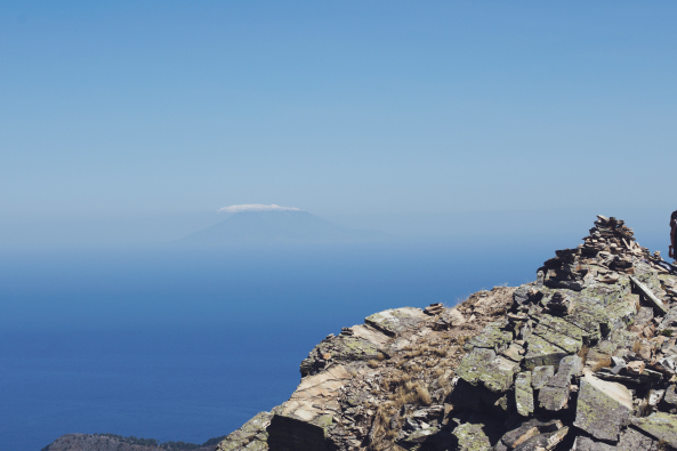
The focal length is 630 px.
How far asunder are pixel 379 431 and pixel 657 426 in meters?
10.9

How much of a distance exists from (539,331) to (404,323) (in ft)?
38.2

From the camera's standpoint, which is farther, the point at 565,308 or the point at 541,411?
the point at 565,308

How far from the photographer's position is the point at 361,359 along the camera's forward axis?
2821cm

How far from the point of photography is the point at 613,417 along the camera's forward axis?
1440 centimetres

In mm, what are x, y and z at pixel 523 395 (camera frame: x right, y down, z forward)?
(4629, 4264, 16087)

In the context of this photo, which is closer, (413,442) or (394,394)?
(413,442)

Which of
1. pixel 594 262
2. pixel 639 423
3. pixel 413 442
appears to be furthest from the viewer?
pixel 594 262

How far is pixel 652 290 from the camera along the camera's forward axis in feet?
71.7

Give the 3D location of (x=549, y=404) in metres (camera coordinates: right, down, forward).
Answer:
(5.02, 4.27, 15.31)

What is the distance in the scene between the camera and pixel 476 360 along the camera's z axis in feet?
61.2

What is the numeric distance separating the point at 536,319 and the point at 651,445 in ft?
22.4

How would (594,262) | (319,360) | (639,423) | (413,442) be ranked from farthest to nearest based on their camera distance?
(319,360) → (594,262) → (413,442) → (639,423)

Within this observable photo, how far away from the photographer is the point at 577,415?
574 inches

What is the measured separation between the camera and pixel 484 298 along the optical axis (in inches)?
1196

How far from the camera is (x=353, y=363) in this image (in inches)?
1102

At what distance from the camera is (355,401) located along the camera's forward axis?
24723 mm

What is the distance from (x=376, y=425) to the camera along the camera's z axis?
2343 centimetres

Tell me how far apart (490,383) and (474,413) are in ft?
3.33

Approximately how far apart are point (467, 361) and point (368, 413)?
22.0ft

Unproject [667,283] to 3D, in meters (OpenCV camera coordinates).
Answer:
(11.94, 2.11, 23.36)

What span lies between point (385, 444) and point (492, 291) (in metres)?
11.1

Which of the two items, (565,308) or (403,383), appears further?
(403,383)
